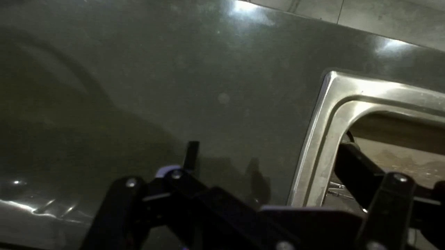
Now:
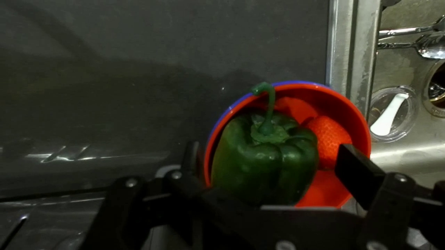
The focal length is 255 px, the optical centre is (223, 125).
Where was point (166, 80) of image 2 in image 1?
hidden
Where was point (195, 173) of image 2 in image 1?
on the gripper
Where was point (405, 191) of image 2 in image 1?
on the gripper
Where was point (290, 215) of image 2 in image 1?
on the gripper
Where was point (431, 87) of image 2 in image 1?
hidden
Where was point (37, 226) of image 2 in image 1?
out of view
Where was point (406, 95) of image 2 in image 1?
hidden
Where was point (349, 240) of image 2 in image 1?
on the gripper
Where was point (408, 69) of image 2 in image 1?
hidden
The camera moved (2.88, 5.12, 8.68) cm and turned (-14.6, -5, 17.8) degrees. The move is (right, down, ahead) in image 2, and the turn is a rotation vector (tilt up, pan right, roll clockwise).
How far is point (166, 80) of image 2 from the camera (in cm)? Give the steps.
In image 1: hidden, so can't triangulate
Estimated depth ≈ 23.2 cm
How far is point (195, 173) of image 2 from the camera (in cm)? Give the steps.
In image 1: it moves with the camera, so can't triangulate
Estimated depth ≈ 12.8 cm
